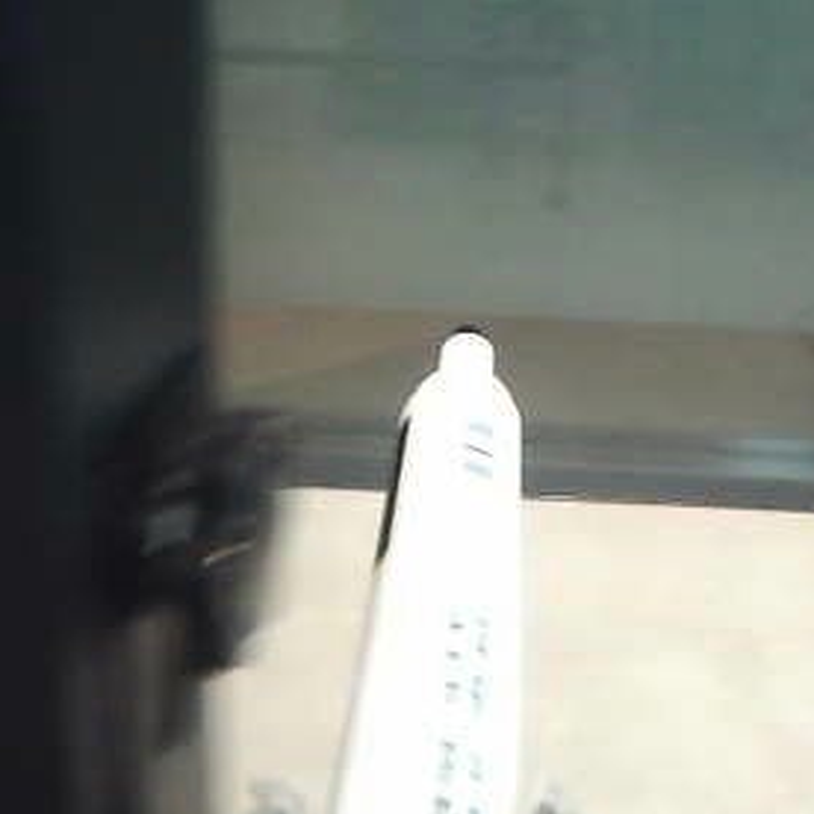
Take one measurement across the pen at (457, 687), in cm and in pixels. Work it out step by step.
Real size: about 1.4 cm
Edges: (357, 674), (524, 697)
Apparent size = sqrt((524 - 357)^2 + (697 - 674)^2) = 169 px
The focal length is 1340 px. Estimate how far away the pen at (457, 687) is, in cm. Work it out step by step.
Depth = focal length * real size / apparent size = 1340 * 1.4 / 169 = 11.1 cm
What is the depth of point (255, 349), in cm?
173.0
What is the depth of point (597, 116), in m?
1.651
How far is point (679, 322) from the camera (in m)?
1.765
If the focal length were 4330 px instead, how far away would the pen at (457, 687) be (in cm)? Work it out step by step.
Depth = focal length * real size / apparent size = 4330 * 1.4 / 169 = 35.9 cm
